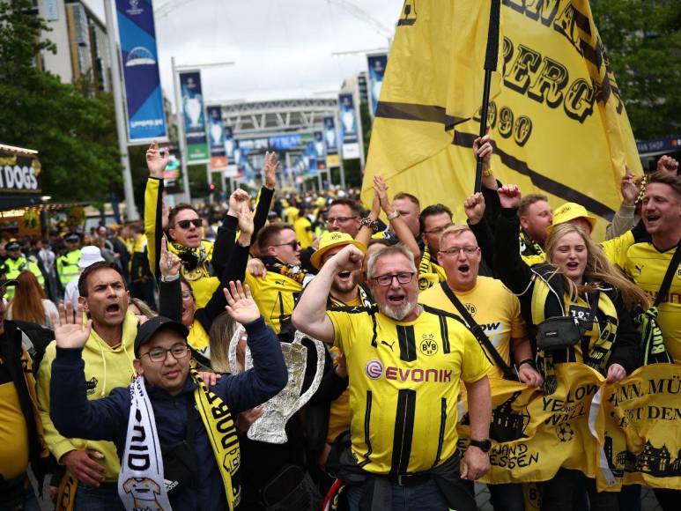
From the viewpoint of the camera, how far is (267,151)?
619 centimetres

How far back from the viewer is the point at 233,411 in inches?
145

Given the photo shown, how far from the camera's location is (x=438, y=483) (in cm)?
360

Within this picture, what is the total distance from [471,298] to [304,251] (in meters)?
3.54

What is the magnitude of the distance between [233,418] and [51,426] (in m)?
0.98

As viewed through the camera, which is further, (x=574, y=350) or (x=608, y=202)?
(x=608, y=202)

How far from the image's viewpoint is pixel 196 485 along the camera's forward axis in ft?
11.3

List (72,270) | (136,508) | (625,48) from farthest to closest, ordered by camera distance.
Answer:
(625,48)
(72,270)
(136,508)

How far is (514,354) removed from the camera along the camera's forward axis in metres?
4.43

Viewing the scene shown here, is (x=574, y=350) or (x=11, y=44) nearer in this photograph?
(x=574, y=350)

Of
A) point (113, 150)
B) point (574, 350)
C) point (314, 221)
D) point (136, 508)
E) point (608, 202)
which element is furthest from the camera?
point (113, 150)

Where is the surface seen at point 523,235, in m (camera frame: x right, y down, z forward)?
(1.32, -0.14, 5.49)

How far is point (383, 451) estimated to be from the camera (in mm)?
3592

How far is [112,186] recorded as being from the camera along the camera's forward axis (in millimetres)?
38062

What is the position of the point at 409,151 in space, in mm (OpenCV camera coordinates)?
(618, -939, 6832)

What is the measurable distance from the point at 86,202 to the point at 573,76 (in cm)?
2417

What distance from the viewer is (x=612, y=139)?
6.65m

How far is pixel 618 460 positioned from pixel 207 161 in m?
35.6

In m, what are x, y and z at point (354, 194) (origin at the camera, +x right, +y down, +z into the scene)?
(0.80, -3.47, 43.03)

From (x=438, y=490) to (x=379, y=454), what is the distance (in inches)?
12.9

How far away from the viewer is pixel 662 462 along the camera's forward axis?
4227 millimetres

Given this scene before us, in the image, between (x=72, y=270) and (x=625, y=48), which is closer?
(x=72, y=270)

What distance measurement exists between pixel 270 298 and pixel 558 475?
235 cm
